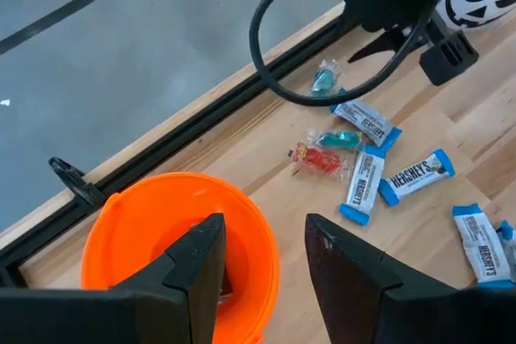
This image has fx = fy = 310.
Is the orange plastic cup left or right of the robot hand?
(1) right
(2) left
2
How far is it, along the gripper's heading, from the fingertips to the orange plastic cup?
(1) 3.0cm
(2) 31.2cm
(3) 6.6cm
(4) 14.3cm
4
